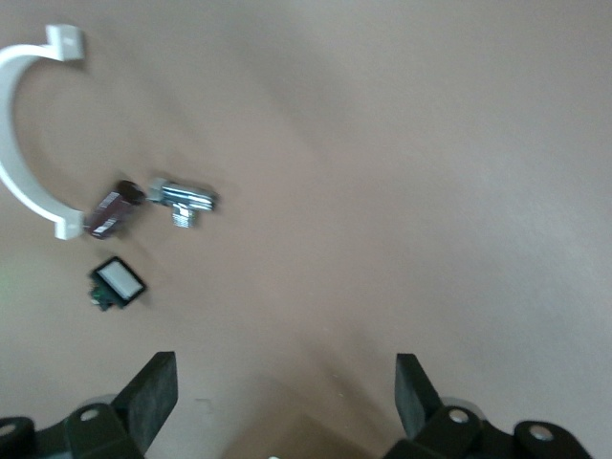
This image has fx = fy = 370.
Input: In this wrist-cam shot, is the white curved clip at pixel column 8, row 151 on the left or the right side of the fingers?
Output: Left, that's it.
Input: Teleop check — nudging the hand 30 centimeters forward, would it still be short of the white curved clip at pixel column 8, row 151?
Output: nope
Input: Which way, up or down in its own camera frame, should the end effector shift to point directly at the white curved clip at pixel column 8, row 151?
Output: Up, in its own frame.
